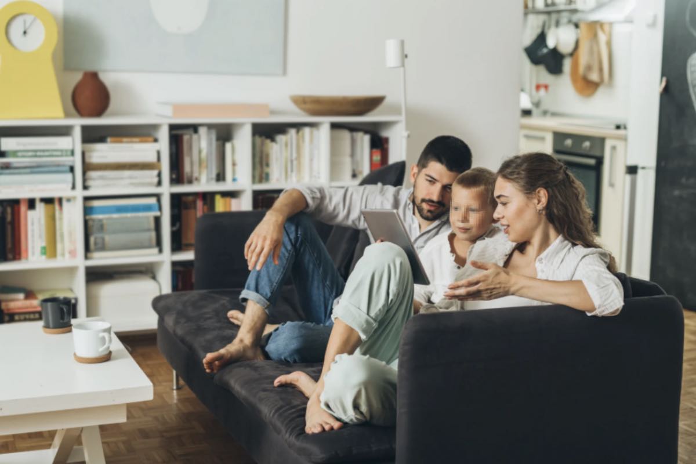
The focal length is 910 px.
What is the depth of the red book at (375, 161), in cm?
429.7
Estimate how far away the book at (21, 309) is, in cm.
376.8
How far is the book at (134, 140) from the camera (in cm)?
384.2
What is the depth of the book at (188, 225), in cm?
402.7
